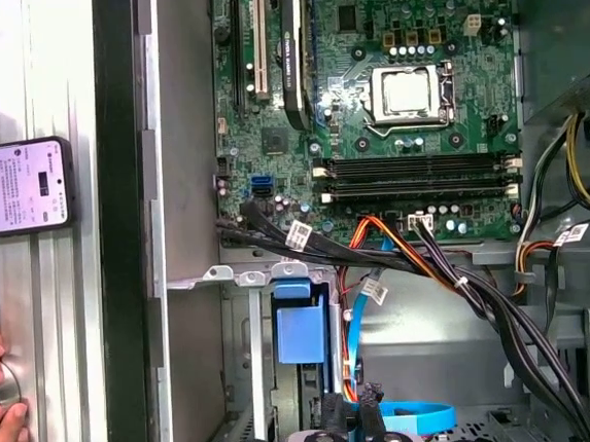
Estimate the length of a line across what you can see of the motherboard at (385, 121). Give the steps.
True size ≈ 24.3 cm
Opposite edges: (216, 121), (518, 121)
Size in pixels = 518 - 216 = 302 px
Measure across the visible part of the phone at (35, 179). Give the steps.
True size ≈ 8.0 cm
Opposite edges: (35, 139), (35, 231)
Size in pixels = 231 - 139 = 92 px
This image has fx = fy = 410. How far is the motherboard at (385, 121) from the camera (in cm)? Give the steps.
Distance = focal length × true size / size in pixels = 410 × 24.3 / 302 = 33.0 cm
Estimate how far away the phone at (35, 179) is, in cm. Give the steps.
Distance = focal length × true size / size in pixels = 410 × 8.0 / 92 = 35.7 cm
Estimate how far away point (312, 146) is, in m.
0.328
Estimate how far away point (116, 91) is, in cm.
17.7
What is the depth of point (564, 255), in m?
0.256
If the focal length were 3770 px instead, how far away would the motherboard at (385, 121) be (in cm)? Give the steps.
Distance = focal length × true size / size in pixels = 3770 × 24.3 / 302 = 303.3 cm
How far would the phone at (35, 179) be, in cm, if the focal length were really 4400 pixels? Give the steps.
Distance = focal length × true size / size in pixels = 4400 × 8.0 / 92 = 382.6 cm
